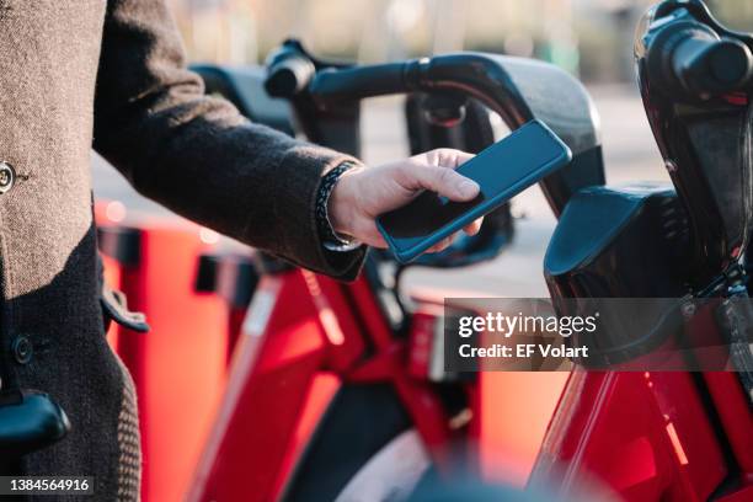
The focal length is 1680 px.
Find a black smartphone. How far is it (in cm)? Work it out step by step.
Pixel: (495, 190)
Opposite edges: (389, 244), (559, 138)
Span in the image = √((559 − 389)² + (244 − 138)²) = 200 px
Actual span ≈ 15.0 cm
Distance = focal length × actual span ÷ span in the image = 1680 × 15.0 ÷ 200 = 126.0 cm
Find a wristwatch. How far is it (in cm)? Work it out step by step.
Pixel: (324, 212)
Opposite edges: (331, 170), (334, 250)
Span in the image = √((334 − 331)² + (250 − 170)²) = 80 px
Actual span ≈ 7.0 cm
Distance = focal length × actual span ÷ span in the image = 1680 × 7.0 ÷ 80 = 147.0 cm
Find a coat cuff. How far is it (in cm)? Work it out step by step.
Pixel: (304, 212)
Opposite edges: (294, 147), (324, 273)
Span in the image = √((324 − 294)² + (273 − 147)²) = 130 px
Actual span ≈ 11.4 cm
Distance = focal length × actual span ÷ span in the image = 1680 × 11.4 ÷ 130 = 147.3 cm
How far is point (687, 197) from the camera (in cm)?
126.8
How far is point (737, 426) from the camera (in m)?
1.309
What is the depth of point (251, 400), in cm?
213.3
